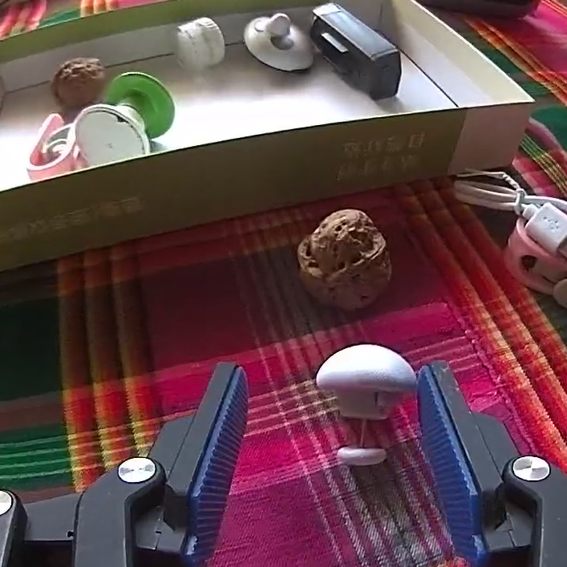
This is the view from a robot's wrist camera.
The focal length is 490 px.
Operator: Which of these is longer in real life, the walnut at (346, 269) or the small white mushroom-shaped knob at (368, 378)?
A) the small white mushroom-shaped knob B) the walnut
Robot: B
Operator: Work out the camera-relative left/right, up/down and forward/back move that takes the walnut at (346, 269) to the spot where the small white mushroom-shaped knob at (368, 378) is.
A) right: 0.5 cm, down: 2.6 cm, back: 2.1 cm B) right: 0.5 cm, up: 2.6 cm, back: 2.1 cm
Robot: A
